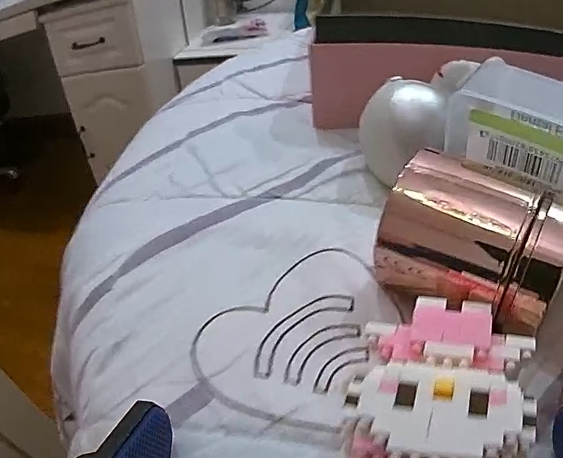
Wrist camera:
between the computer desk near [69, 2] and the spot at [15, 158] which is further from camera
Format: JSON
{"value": "spot at [15, 158]"}
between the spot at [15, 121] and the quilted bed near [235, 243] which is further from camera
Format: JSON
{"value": "spot at [15, 121]"}
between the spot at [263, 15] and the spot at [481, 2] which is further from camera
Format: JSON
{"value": "spot at [263, 15]"}
